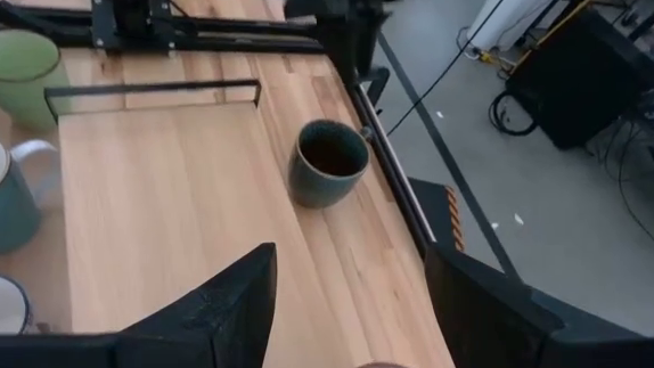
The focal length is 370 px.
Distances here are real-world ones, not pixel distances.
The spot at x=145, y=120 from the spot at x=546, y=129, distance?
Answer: 2482 millimeters
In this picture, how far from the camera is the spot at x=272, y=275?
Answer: 95 millimeters
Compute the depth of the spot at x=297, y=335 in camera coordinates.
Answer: 311 millimeters
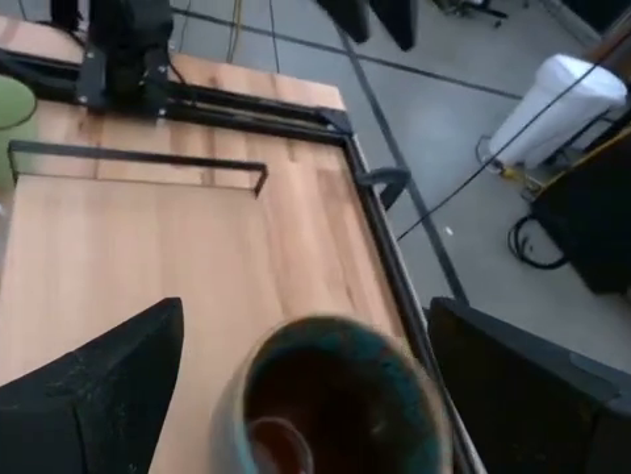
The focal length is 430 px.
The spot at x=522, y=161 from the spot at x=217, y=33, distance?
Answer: 2028 millimeters
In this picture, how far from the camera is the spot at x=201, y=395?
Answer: 274 millimeters
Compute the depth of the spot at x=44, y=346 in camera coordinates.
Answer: 249 millimeters
